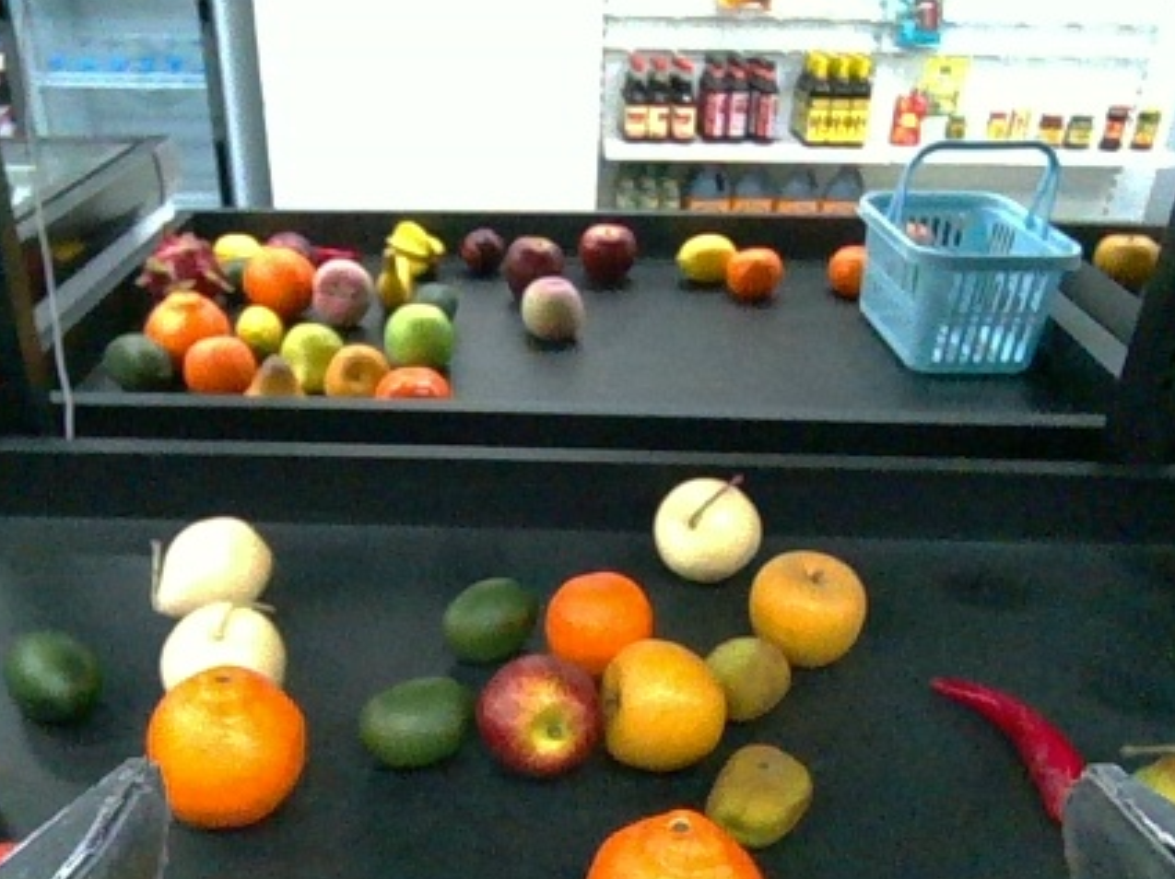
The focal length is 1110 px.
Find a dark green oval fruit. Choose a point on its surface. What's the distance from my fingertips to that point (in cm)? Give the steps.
Where the fingertips would meet: pixel (604, 805), depth ≈ 10.0 cm
Dark green oval fruit: pixel (416, 722), depth ≈ 70.8 cm
Forward = object depth − fingertip depth = 70.8 − 10.0 = 60.8 cm
Right of the fingertips ≈ -7.3 cm
Down from the fingertips ≈ 8.3 cm
Distance = √(forward² + right² + down²) = √(60.8² + (-7.3)² + 8.3²) = 61.8 cm
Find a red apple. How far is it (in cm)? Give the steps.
Position in the image: (537, 711)
Opposite edges: (497, 671), (585, 759)
Apparent span = √((585 − 497)² + (759 − 671)²) = 124 px
Real span ≈ 7.9 cm
Depth = focal length × real span / apparent span = 1110 × 7.9 / 124 = 70.7 cm
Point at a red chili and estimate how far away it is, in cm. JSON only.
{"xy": [1054, 764], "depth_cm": 68.9}
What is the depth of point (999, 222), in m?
1.41
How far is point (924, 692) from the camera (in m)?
0.79
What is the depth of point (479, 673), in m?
0.81
